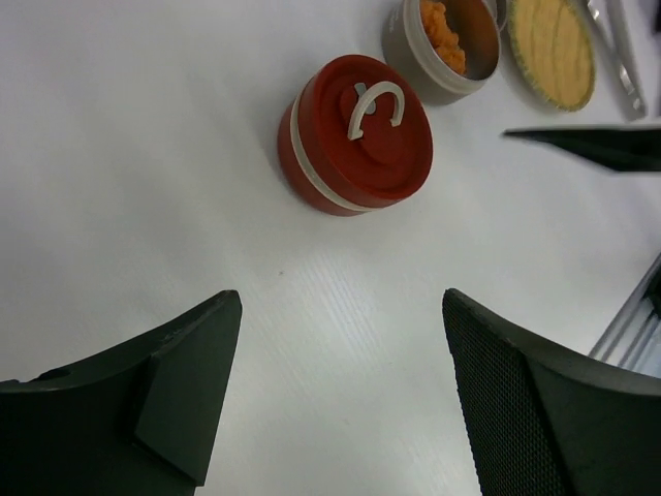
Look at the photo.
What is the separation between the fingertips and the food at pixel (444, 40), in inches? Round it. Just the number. 14
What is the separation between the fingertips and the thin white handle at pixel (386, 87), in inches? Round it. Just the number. 8
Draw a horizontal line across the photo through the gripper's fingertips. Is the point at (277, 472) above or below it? below
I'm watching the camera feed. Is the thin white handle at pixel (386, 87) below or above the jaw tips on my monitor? above
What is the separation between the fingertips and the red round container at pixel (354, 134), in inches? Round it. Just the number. 7
